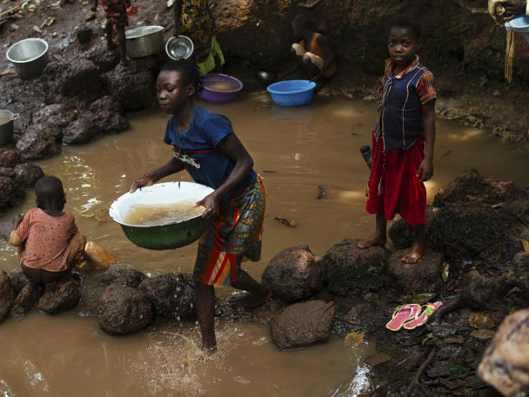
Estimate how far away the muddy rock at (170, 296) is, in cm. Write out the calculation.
Edge pixels: (139, 286), (193, 286)
Physical size ≈ 33.2 cm
Size in pixels = 193 - 139 = 54 px
Focal length ≈ 580 px
Depth = focal length * physical size / size in pixels = 580 * 33.2 / 54 = 356.6 cm
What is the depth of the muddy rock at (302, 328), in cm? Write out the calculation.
Edge pixels: (269, 331), (334, 319)
Physical size ≈ 37.5 cm
Size in pixels = sqrt((334 - 269)^2 + (331 - 319)^2) = 66 px
Depth = focal length * physical size / size in pixels = 580 * 37.5 / 66 = 329.5 cm
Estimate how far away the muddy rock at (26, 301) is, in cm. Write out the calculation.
Edge pixels: (34, 284), (13, 316)
Physical size ≈ 24.5 cm
Size in pixels = sqrt((34 - 13)^2 + (316 - 284)^2) = 38 px
Depth = focal length * physical size / size in pixels = 580 * 24.5 / 38 = 373.9 cm
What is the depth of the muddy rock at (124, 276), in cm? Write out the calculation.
Edge pixels: (97, 275), (144, 279)
Physical size ≈ 32.3 cm
Size in pixels = sqrt((144 - 97)^2 + (279 - 275)^2) = 47 px
Depth = focal length * physical size / size in pixels = 580 * 32.3 / 47 = 398.6 cm
